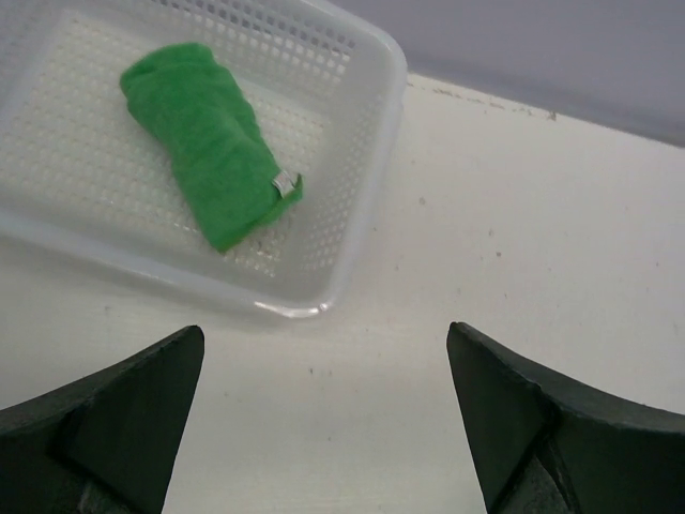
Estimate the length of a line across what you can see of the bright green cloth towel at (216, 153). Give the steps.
True span ≈ 16.4 cm
Edge pixels: (149, 53), (264, 223)
Span in the image = √((264 − 149)² + (223 − 53)²) = 205 px
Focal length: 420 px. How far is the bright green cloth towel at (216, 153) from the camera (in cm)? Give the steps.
Depth = focal length × true span ÷ span in the image = 420 × 16.4 ÷ 205 = 33.6 cm
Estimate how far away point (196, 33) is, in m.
0.390
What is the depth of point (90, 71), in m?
0.378
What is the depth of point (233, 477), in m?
0.350
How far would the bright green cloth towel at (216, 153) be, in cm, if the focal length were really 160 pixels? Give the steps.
Depth = focal length × true span ÷ span in the image = 160 × 16.4 ÷ 205 = 12.8 cm
